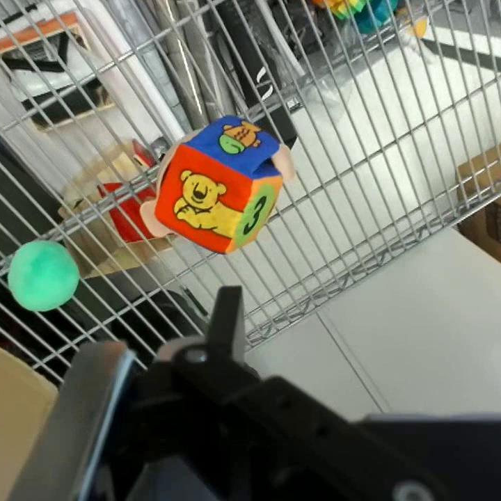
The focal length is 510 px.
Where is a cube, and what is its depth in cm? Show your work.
Pixel: (217, 188)
Opposite edges: (185, 238), (257, 126)
Size in pixels = √((257 - 185)² + (238 - 126)²) = 133 px
Real size ≈ 12.5 cm
Depth = focal length × real size / size in pixels = 510 × 12.5 / 133 = 47.9 cm
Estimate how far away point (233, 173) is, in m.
0.432
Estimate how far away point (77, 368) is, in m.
0.112
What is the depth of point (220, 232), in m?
0.443
